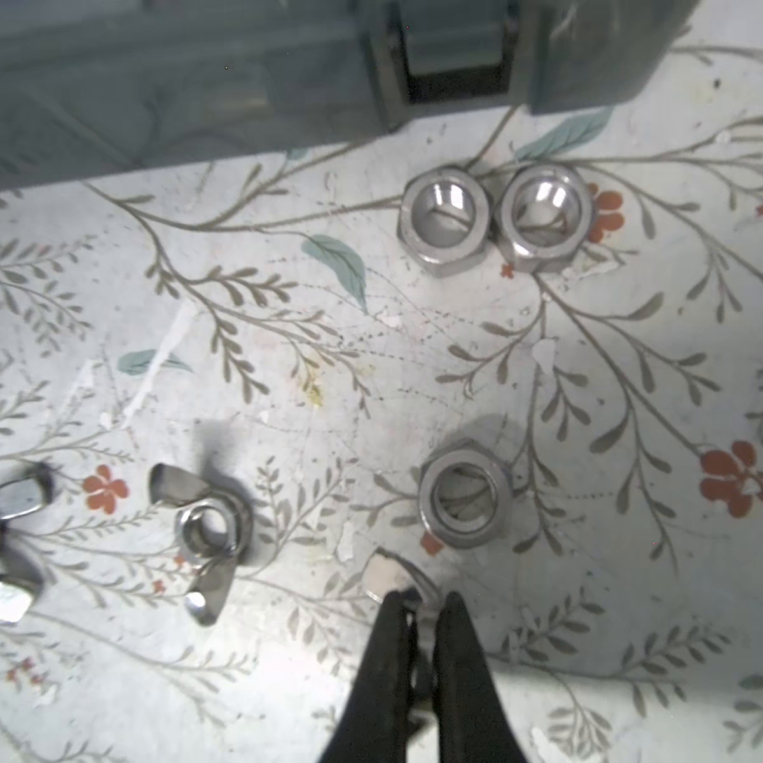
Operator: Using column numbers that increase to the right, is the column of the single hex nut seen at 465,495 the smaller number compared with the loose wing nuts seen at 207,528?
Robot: no
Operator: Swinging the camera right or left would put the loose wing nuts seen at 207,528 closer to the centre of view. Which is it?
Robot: left
